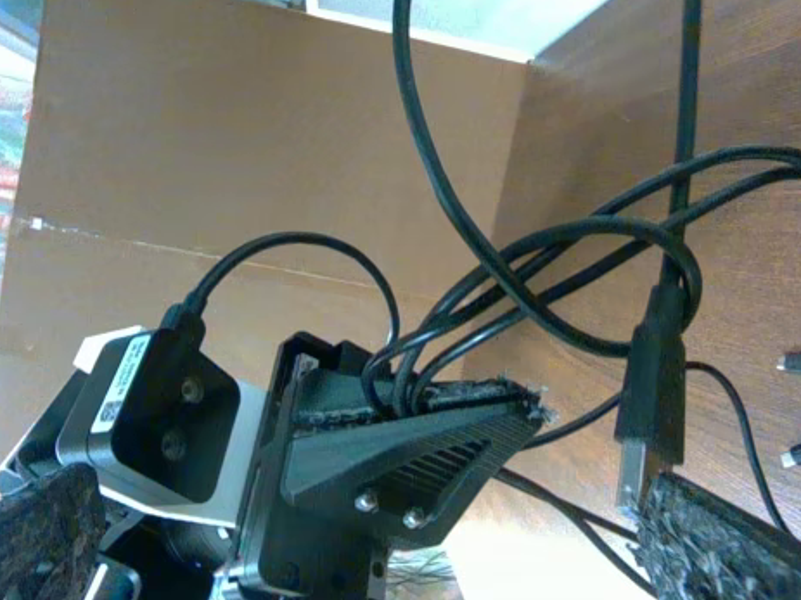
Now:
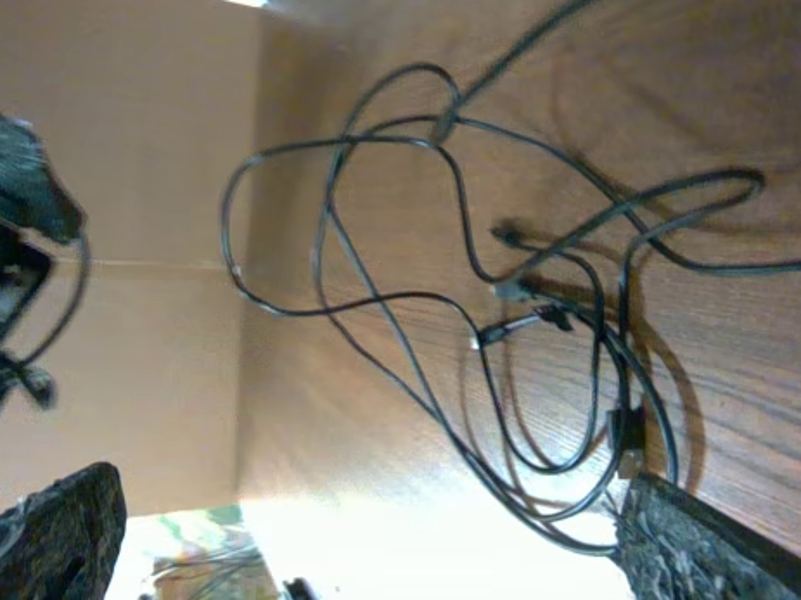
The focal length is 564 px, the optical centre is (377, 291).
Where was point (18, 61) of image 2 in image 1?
[319, 109]
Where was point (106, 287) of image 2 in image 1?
[356, 306]
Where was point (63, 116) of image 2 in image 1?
[345, 156]
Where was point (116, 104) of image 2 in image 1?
[389, 148]
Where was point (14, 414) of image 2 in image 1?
hidden
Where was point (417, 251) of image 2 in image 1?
[696, 335]
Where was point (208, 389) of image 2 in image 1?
hidden
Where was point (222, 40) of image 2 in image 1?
[487, 93]
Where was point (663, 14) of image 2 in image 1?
out of view
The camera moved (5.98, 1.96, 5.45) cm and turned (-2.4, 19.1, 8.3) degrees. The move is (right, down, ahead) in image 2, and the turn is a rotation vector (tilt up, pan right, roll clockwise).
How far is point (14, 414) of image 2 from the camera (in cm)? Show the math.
In image 1: hidden, so can't triangulate
Estimated depth ≈ 79.3 cm
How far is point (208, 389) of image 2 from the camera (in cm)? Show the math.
In image 1: hidden, so can't triangulate
Estimated depth ≈ 90.7 cm
